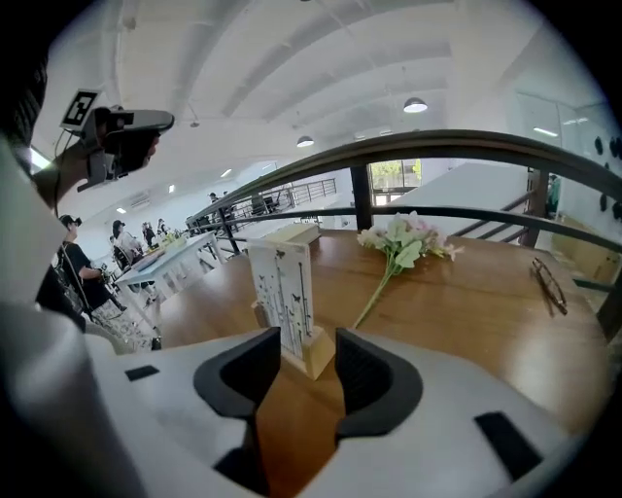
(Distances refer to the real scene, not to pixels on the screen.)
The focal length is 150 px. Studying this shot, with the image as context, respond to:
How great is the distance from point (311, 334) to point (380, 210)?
47.6 centimetres

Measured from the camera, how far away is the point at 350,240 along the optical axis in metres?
0.428

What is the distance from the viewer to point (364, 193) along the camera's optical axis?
0.471 m

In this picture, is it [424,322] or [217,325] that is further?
[217,325]

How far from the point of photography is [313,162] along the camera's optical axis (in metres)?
0.500

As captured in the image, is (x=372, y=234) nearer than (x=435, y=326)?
No

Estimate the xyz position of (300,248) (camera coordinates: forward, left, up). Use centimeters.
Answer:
(10.6, 0.7, 0.4)

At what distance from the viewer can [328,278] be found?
0.287 metres

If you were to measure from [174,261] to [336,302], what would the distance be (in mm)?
1231

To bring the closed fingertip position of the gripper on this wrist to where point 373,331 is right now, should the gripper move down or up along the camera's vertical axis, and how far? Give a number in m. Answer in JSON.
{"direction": "down", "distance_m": 0.044}

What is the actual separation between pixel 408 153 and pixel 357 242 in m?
0.300

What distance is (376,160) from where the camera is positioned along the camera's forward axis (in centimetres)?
38.3

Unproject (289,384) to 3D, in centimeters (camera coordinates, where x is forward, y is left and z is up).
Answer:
(13.0, 2.4, -14.4)

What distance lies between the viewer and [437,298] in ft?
0.572

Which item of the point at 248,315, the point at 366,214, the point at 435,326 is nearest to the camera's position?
the point at 435,326

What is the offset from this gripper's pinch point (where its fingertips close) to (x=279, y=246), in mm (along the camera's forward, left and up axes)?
(12, 19, 59)

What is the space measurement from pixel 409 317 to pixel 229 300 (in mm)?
335

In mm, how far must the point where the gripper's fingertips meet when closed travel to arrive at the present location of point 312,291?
158

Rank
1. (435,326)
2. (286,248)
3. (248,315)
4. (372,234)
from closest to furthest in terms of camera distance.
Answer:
(286,248) → (435,326) → (248,315) → (372,234)

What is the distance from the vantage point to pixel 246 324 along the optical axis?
0.221 meters

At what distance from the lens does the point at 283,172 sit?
60.8 cm

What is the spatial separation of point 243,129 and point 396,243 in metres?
5.485

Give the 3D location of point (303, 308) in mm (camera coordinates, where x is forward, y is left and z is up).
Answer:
(120, 6, -46)

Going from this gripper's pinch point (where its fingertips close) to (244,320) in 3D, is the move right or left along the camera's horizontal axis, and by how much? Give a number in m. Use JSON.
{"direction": "left", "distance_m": 0.109}

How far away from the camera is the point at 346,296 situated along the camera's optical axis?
23.3 cm

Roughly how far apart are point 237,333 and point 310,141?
4.723 meters

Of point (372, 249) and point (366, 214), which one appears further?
point (366, 214)
